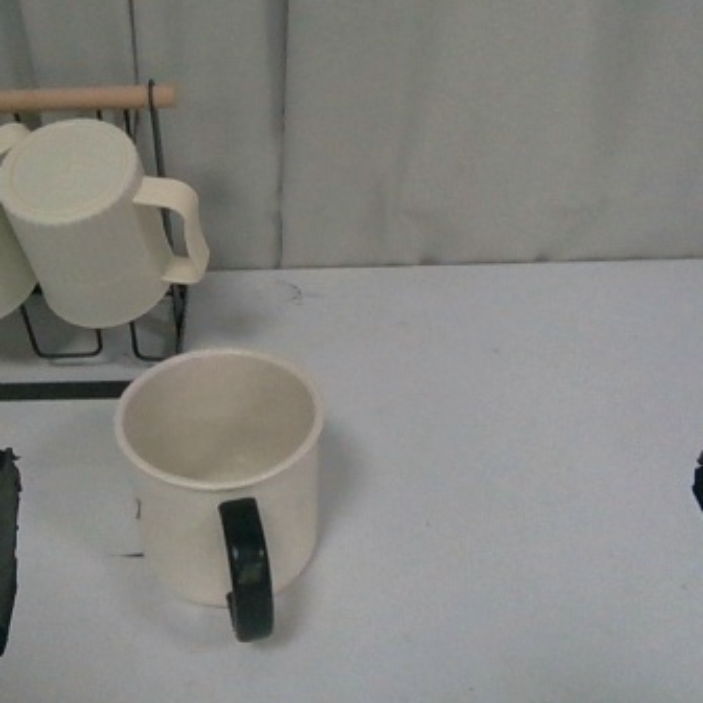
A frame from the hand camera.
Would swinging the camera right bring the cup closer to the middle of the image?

no

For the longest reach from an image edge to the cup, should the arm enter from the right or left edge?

right

